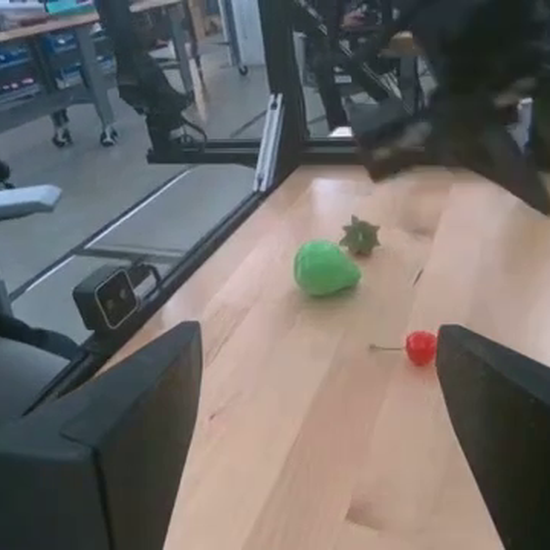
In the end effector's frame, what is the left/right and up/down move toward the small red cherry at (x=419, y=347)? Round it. Move 9 centimeters right and 12 centimeters down.
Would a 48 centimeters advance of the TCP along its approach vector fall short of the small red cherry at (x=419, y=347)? no
